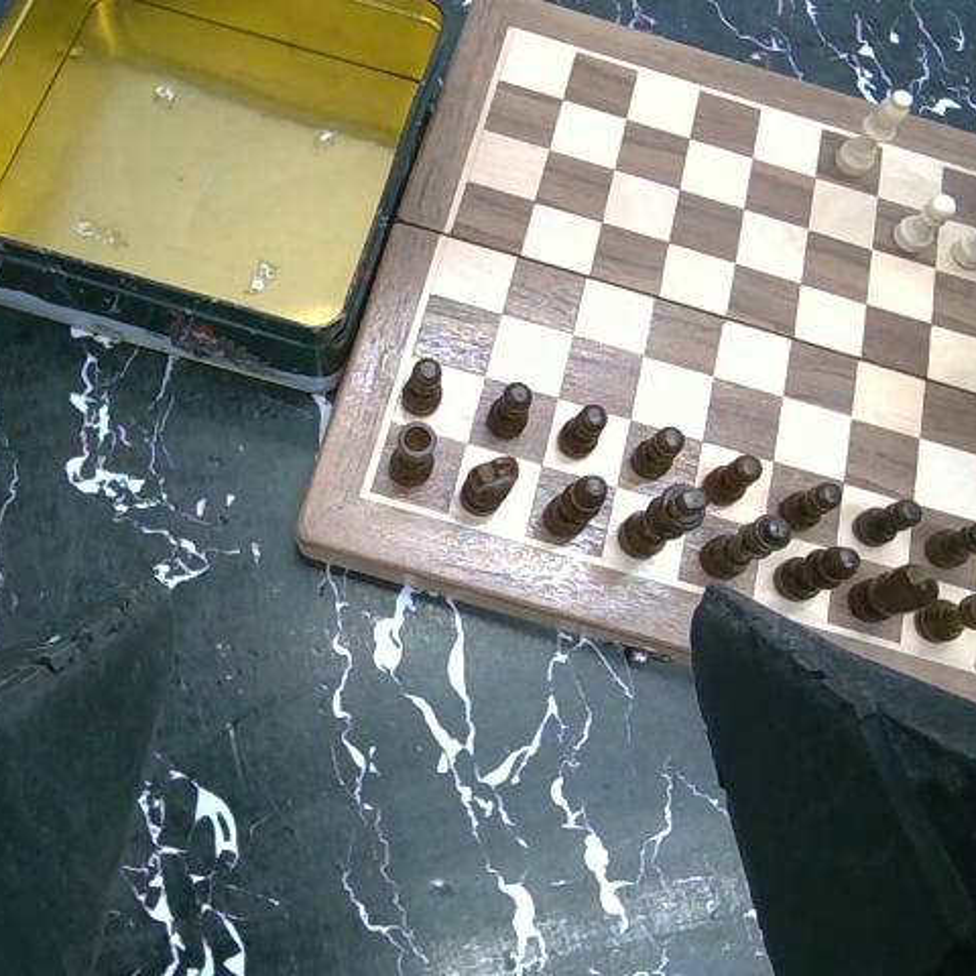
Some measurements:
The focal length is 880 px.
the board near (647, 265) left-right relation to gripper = right
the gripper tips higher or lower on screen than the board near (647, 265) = lower
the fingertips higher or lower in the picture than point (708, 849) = higher
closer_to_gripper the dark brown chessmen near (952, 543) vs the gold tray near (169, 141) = dark brown chessmen
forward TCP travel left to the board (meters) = 0.236
